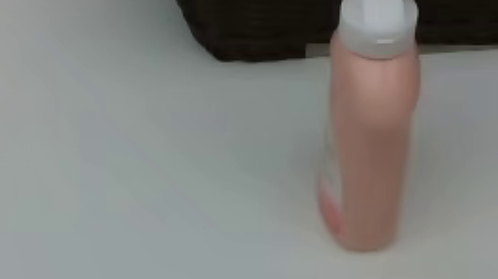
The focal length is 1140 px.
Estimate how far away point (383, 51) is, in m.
0.407
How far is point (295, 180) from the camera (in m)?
0.498
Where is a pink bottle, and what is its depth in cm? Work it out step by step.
Position in the image: (374, 55)
Edge pixels: (331, 105), (412, 112)
Span in pixels = √((412 − 331)² + (112 − 105)²) = 81 px
Real span ≈ 3.0 cm
Depth = focal length × real span ÷ span in pixels = 1140 × 3.0 ÷ 81 = 42.2 cm
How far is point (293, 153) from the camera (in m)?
0.508
